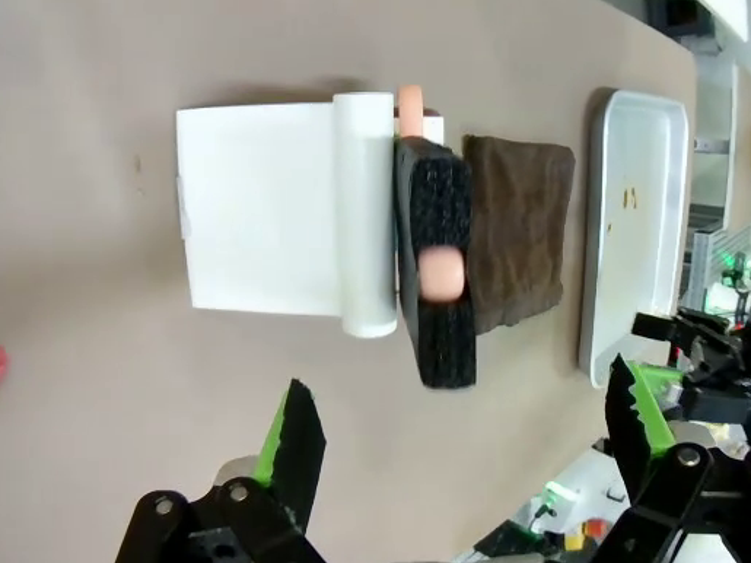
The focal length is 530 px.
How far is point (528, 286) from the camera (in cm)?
48.6
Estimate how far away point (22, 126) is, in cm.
18.0
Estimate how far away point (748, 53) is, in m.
3.43
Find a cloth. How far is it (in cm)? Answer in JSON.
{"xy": [519, 232], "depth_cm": 46.2}
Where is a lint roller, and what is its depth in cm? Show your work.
Location: (366, 210)
Opposite edges: (362, 94), (367, 337)
Size in pixels = √((367 − 362)² + (337 − 94)²) = 243 px
Physical size ≈ 10.8 cm
Distance = focal length × physical size / size in pixels = 530 × 10.8 / 243 = 23.6 cm
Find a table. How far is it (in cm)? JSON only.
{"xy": [178, 5], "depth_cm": 22.3}
